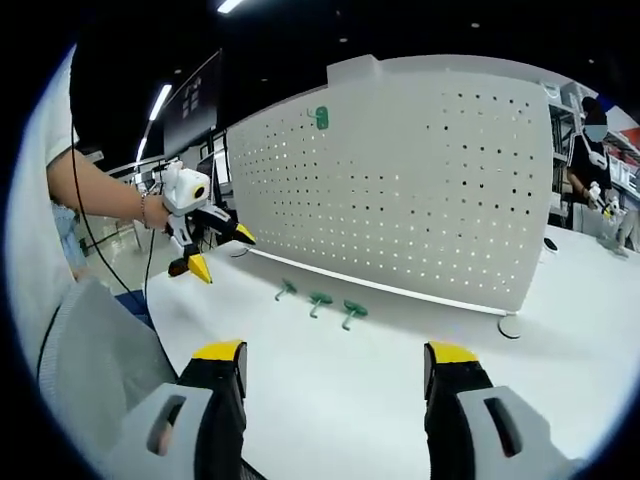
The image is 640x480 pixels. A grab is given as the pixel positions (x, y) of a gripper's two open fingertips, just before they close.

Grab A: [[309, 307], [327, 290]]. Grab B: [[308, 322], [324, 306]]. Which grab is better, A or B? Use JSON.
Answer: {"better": "A", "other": "misses"}

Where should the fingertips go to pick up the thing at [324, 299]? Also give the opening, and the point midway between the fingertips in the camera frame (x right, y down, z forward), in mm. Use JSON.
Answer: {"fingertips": [[311, 306], [328, 293]], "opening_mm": 49, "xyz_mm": [-20, 96, 370]}

